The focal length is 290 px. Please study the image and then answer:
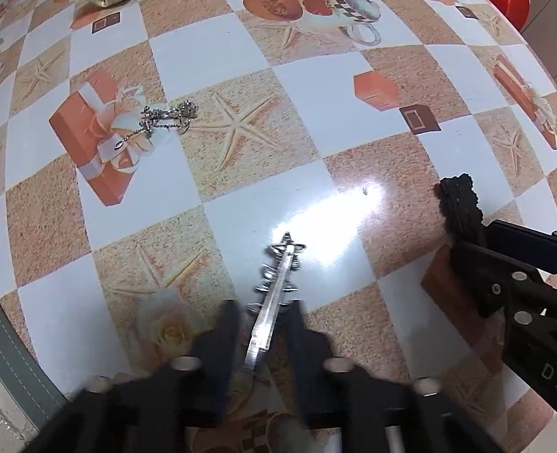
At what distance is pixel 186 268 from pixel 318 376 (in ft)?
0.262

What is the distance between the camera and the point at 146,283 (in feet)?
0.415

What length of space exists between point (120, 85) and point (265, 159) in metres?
0.109

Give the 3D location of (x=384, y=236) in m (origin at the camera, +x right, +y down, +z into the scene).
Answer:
(0.054, 0.005, 0.140)

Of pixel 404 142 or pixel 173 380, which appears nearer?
pixel 173 380

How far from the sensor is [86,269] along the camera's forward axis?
0.125 metres

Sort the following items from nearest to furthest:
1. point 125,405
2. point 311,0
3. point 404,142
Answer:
point 125,405 → point 404,142 → point 311,0

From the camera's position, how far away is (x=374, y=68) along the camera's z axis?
164mm

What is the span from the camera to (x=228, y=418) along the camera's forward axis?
116 mm

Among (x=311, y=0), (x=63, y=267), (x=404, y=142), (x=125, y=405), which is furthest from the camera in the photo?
(x=311, y=0)

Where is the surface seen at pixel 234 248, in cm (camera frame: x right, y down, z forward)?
(-2.1, 1.0, 13.4)

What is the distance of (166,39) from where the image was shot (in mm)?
158

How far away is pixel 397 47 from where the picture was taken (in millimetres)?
171

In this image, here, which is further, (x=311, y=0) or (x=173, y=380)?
(x=311, y=0)

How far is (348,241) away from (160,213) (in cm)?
9.3

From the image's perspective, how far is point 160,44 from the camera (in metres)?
0.157

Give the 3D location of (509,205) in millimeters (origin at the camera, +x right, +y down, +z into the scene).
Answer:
(159, -16, 152)

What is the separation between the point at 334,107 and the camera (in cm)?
15.4

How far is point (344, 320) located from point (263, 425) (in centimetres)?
6.5

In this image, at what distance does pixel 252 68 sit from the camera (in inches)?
6.14

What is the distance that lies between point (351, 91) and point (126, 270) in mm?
160

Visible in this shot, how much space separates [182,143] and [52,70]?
148 millimetres

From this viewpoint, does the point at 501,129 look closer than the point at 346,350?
No
